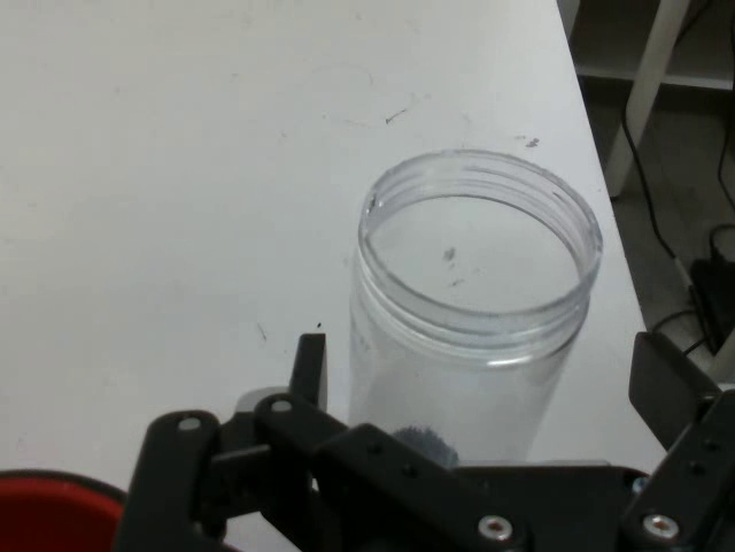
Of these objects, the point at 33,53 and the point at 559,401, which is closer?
the point at 559,401

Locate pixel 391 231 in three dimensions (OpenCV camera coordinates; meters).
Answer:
(0.006, -0.012, 0.191)

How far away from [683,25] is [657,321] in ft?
1.513

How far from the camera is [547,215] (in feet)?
0.628

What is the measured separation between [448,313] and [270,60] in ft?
1.452

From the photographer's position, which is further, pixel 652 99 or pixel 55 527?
pixel 652 99

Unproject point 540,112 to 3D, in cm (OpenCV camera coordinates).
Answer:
(12.6, -11.9, 51.2)

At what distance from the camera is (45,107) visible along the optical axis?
497mm

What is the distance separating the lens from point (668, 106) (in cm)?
146.2

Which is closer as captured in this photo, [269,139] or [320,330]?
[320,330]

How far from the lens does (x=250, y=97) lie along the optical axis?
0.516 m

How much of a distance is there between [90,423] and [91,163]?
7.76 inches

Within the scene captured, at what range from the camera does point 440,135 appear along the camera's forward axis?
1.612 feet

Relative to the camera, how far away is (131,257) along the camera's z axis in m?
0.405

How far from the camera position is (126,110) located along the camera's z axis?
0.499 meters

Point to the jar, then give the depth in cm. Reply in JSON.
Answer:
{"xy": [459, 335], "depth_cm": 15.9}

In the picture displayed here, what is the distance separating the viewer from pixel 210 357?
0.360m
